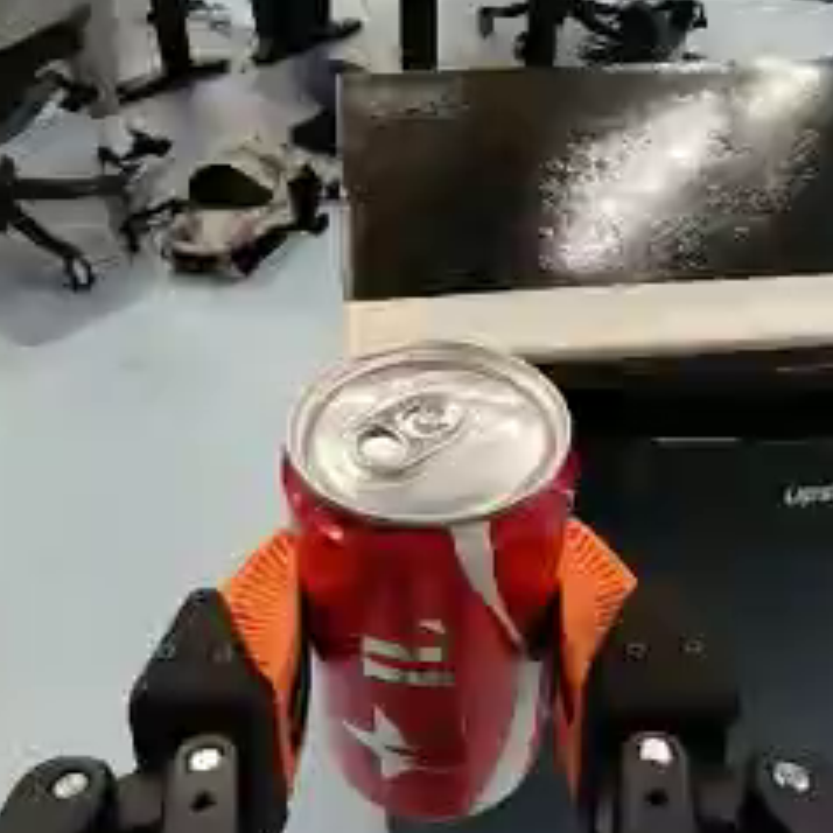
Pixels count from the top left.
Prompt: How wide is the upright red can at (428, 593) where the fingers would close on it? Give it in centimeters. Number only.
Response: 5.0

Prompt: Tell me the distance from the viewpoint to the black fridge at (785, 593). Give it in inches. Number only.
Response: 17.4

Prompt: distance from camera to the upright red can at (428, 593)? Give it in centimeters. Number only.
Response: 15.6

